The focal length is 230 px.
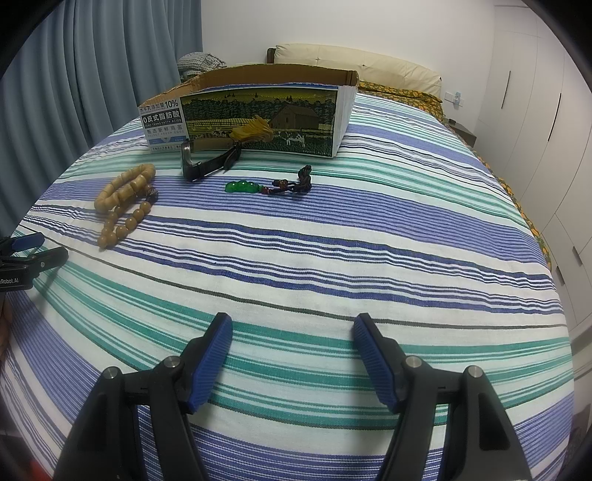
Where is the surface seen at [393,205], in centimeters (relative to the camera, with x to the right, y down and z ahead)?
(9.0, -4.5, 18.3)

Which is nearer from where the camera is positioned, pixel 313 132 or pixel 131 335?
pixel 131 335

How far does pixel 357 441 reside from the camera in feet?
0.25

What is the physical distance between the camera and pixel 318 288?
0.13 meters

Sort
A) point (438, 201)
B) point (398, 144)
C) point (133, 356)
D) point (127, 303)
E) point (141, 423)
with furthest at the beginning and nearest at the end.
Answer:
point (398, 144) → point (438, 201) → point (127, 303) → point (133, 356) → point (141, 423)

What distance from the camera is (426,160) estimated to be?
9.81 inches

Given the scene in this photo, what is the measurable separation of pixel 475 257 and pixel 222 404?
21.0cm

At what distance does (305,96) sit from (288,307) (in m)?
0.20

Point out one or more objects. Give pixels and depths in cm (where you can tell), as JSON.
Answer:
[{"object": "cardboard box", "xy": [259, 110], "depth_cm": 20.4}, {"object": "striped bedspread", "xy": [333, 258], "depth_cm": 14.7}, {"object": "yellow tassel", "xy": [252, 129], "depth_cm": 22.4}, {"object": "dark knotted cord", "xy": [296, 181]}]

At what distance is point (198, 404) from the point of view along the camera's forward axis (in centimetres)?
6.2

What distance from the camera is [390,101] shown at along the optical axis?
19.32 inches

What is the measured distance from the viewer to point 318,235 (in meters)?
0.16

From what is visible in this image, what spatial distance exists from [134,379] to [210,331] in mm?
43

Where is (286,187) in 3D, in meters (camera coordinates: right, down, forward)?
(-0.004, -0.059, 0.191)

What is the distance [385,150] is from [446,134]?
0.887 ft

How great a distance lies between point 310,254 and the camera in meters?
0.15

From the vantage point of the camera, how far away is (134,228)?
0.17 metres

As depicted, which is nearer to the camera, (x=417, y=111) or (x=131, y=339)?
(x=131, y=339)
